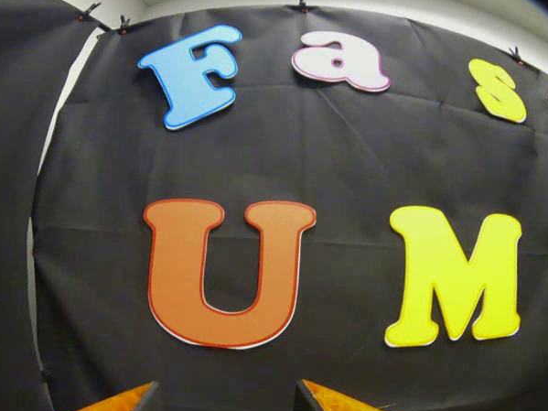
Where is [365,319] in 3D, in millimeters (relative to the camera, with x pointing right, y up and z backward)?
(170, -221, -467)

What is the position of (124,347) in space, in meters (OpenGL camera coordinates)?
(-0.276, -0.290, -0.428)

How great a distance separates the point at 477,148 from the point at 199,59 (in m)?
0.71

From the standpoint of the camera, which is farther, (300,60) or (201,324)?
(300,60)

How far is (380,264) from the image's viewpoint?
501 millimetres

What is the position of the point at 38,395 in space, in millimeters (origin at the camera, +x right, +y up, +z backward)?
(-483, -419, -322)

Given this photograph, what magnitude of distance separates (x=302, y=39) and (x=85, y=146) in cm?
62.4

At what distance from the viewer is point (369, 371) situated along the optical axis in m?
0.43

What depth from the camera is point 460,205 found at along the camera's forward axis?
535 millimetres

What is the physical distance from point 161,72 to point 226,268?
577 millimetres

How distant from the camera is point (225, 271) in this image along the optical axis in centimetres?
49.5

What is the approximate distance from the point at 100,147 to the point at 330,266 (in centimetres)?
56.9

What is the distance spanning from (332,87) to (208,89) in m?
0.28

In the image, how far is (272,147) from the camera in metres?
0.58

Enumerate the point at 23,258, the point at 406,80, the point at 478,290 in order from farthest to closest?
the point at 406,80, the point at 478,290, the point at 23,258

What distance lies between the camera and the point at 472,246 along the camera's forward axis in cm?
50.9

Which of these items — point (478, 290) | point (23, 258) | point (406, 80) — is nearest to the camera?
point (23, 258)

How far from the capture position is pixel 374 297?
1.577ft

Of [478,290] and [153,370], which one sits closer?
[153,370]

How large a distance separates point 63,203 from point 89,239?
12.1 centimetres

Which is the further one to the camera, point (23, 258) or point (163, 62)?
point (163, 62)

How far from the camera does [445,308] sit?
0.47m

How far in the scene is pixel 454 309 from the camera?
46.5cm
